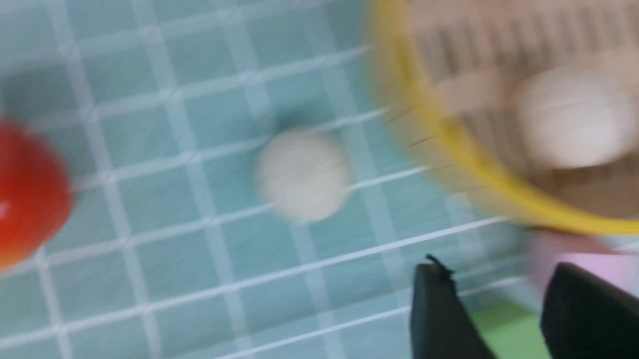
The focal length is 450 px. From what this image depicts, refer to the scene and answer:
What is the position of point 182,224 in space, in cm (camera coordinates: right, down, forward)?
(-7.9, 2.2, 25.5)

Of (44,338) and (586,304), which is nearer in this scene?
(586,304)

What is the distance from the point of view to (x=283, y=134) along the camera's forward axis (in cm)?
26.1

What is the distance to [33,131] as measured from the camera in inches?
10.04

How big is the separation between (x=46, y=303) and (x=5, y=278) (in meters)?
0.027

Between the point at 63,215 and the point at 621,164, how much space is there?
11.37 inches

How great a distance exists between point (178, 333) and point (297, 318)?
0.215 ft

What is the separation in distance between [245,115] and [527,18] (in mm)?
170

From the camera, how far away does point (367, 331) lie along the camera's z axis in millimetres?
256

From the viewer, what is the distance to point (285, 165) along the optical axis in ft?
0.770

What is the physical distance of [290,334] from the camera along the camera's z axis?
0.253m

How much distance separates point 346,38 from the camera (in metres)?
0.274

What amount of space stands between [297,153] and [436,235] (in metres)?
0.096

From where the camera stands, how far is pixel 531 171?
244 millimetres

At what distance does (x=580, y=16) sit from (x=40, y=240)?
30.6cm

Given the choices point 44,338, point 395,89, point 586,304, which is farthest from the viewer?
point 44,338

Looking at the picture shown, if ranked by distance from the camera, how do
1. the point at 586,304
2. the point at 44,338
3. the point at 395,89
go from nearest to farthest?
1. the point at 586,304
2. the point at 395,89
3. the point at 44,338

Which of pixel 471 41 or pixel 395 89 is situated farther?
pixel 471 41

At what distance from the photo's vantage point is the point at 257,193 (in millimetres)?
260

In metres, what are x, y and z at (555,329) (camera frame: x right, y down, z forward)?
(0.055, 0.034, 0.107)

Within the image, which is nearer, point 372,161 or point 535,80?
point 535,80

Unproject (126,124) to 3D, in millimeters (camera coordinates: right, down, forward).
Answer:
(-112, -35, 259)

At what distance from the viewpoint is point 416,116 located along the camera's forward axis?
210mm
